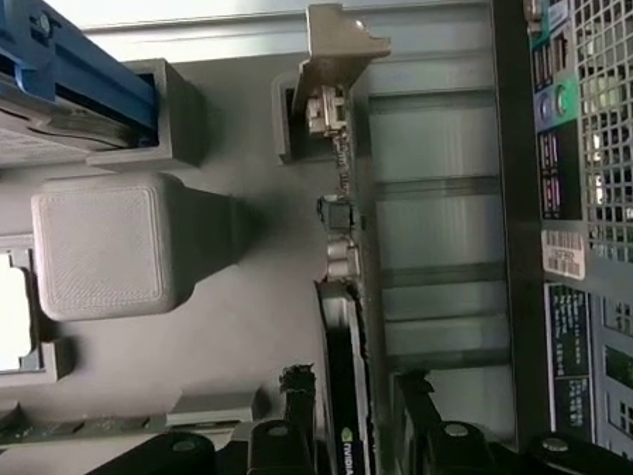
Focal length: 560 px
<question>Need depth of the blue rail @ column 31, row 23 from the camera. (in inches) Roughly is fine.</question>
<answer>5 inches.</answer>
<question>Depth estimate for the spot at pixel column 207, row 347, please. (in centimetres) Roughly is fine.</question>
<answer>25 centimetres.</answer>
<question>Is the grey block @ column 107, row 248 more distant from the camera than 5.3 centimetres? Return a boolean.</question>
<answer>True</answer>
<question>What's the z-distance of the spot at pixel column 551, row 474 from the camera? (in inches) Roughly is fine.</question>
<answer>4 inches.</answer>
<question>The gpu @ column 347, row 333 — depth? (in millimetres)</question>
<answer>175 millimetres.</answer>
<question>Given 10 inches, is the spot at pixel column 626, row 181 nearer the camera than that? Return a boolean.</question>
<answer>True</answer>
